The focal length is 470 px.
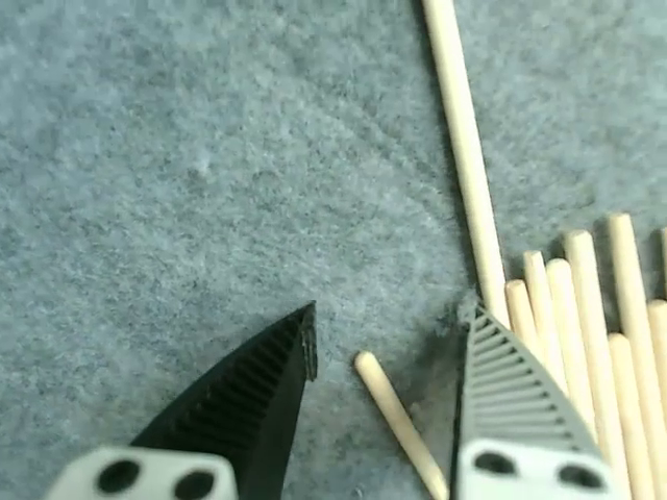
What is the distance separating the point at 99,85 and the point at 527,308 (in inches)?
4.18

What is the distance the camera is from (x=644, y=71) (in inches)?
3.82

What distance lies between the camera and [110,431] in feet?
0.412

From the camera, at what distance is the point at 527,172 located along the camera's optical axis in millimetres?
103

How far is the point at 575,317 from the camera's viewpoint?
0.109m

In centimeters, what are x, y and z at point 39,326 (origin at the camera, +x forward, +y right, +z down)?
(11.7, -7.3, 1.9)

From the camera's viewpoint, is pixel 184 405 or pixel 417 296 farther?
pixel 417 296

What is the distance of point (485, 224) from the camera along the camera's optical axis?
10.6 cm

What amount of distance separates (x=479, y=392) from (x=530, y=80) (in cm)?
6.4

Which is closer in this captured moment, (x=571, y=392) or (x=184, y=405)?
(x=184, y=405)

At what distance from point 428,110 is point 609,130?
0.127 feet

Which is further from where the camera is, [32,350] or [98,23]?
[32,350]

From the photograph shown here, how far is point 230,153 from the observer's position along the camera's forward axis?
0.338 ft

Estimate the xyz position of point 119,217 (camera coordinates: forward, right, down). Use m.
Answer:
(0.108, -0.049, -0.008)

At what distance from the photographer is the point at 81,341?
0.118 metres

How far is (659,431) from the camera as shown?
119 mm

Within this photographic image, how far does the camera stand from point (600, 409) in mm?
116

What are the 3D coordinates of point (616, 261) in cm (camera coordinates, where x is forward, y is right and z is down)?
(10.7, 6.4, 0.3)

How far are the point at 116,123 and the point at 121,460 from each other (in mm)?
68

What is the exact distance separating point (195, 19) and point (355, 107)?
0.121 ft

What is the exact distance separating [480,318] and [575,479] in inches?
1.66
